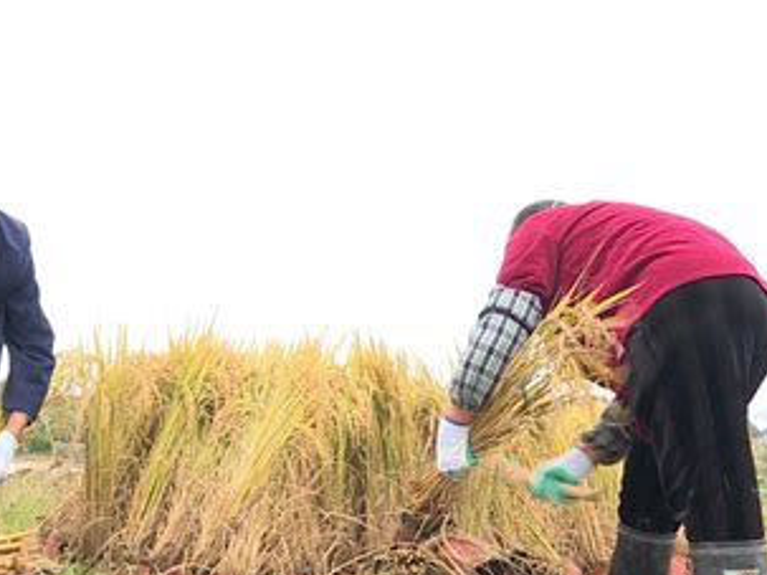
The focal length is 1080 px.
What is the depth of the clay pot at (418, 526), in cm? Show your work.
Edge pixels: (397, 528), (440, 528)
Real span ≈ 14.7 cm
Span in the image = 440 - 397 = 43 px
Depth = focal length * real span / span in the image = 1080 * 14.7 / 43 = 369.2 cm
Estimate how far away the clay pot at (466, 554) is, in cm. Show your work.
Edge pixels: (442, 541), (489, 560)
Real span ≈ 15.1 cm
Span in the image = sqrt((489 - 442)^2 + (560 - 541)^2) = 51 px
Depth = focal length * real span / span in the image = 1080 * 15.1 / 51 = 319.8 cm
